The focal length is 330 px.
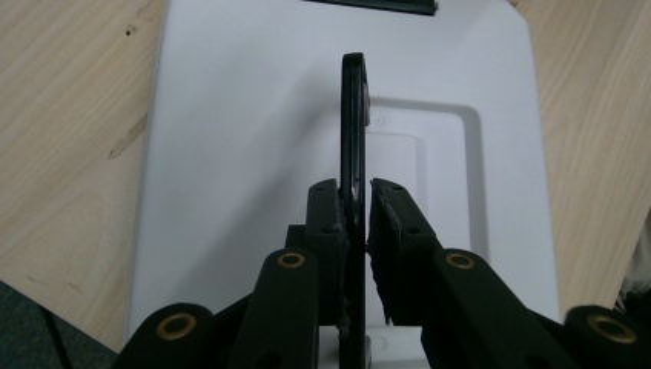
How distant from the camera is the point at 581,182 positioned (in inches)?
7.35

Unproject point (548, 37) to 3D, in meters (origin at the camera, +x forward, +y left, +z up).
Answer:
(0.201, -0.136, 0.090)

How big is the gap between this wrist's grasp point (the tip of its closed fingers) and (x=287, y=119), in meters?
0.053

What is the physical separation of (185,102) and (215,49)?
0.027m

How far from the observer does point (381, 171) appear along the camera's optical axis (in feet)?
0.480

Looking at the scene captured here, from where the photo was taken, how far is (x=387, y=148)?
0.148 m

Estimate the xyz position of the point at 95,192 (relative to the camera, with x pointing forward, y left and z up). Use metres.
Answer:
(0.148, 0.103, -0.004)

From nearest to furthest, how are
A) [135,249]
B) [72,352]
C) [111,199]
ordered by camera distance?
[135,249], [111,199], [72,352]

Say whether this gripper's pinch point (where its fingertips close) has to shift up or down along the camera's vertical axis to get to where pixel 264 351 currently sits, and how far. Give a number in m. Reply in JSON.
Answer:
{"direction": "down", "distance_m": 0.018}

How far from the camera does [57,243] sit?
0.142m

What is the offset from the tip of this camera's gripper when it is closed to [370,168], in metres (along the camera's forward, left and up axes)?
(0.032, -0.010, 0.015)

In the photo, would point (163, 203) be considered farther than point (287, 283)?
Yes

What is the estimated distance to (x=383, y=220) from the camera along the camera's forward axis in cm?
8.9

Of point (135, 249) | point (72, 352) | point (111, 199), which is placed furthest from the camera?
point (72, 352)

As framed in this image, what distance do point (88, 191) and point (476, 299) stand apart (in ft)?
0.526

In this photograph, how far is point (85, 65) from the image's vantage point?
15.7cm

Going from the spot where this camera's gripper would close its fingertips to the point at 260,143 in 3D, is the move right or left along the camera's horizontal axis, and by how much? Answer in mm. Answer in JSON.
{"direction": "left", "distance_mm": 37}

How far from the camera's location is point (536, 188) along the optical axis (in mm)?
154

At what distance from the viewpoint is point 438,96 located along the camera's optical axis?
15.4 centimetres

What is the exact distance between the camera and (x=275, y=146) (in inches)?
5.56

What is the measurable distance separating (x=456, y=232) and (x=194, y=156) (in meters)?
0.118

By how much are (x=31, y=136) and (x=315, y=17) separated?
13.8cm

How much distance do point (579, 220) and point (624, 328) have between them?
6.12 inches

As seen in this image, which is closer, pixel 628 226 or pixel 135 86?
pixel 135 86

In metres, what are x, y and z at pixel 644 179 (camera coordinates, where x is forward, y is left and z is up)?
(0.193, -0.186, 0.003)

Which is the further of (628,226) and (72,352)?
(72,352)

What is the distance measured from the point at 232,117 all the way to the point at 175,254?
0.060 metres
